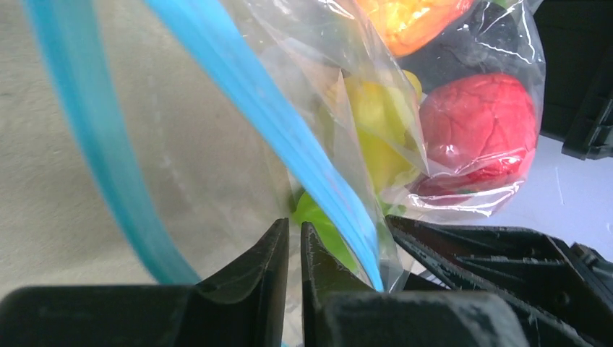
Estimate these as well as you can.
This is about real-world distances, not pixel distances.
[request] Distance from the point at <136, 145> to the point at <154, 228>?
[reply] 4.0 centimetres
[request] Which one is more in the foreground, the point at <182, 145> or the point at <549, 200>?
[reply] the point at <182, 145>
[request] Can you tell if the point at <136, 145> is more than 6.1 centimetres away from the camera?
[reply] yes
